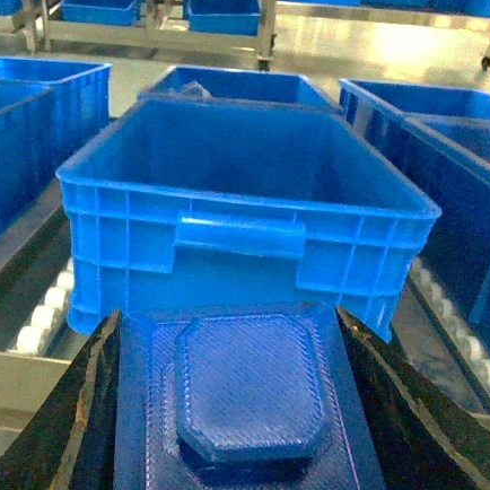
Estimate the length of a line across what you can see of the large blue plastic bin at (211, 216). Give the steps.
Real size: about 29.2 cm
Endpoints: (67, 213), (433, 221)
Size in the image = sqrt((433 - 67)^2 + (221 - 213)^2) = 366 px
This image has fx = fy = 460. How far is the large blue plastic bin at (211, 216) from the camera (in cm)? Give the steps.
Depth = focal length * real size / size in the image = 460 * 29.2 / 366 = 36.7 cm
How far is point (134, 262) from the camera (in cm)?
39.2
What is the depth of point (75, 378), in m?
0.070
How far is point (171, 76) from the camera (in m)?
1.075
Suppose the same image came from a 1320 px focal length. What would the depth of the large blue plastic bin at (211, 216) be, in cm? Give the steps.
Depth = focal length * real size / size in the image = 1320 * 29.2 / 366 = 105.3 cm
